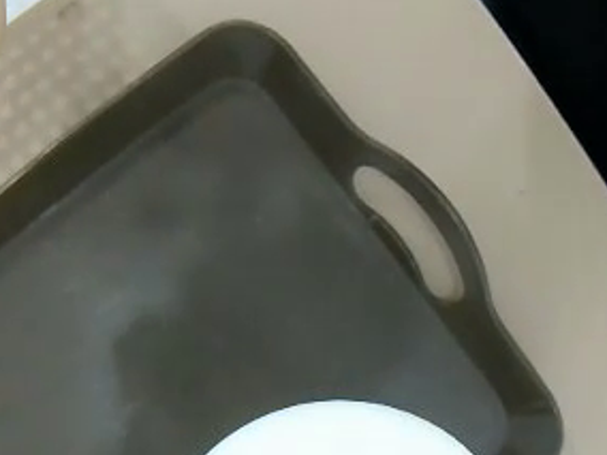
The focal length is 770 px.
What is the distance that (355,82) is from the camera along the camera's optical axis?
40.7cm

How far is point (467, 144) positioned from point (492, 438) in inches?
6.30

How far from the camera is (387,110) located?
16.06 inches

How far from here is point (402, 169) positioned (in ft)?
1.214

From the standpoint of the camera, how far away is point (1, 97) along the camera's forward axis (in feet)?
1.270

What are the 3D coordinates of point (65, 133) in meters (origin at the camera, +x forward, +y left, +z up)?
(0.357, 0.113, 0.047)

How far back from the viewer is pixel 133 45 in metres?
0.397

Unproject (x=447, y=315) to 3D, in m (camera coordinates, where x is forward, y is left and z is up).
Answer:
(0.394, -0.075, -0.044)

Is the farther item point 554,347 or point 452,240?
point 554,347

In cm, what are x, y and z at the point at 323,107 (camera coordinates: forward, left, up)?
(37.6, -1.0, 5.9)

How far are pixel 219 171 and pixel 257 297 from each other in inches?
2.64

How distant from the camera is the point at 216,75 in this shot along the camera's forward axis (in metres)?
0.390

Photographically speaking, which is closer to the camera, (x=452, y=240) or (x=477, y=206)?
(x=452, y=240)

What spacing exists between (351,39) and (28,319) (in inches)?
8.75

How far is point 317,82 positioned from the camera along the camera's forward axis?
0.373 m

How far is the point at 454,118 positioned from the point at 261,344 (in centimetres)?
15.8

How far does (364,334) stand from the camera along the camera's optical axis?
395mm

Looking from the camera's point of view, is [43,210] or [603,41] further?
[603,41]

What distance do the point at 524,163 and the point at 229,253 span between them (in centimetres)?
16.7

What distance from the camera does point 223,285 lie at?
1.276 ft

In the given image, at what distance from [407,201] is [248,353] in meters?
0.112
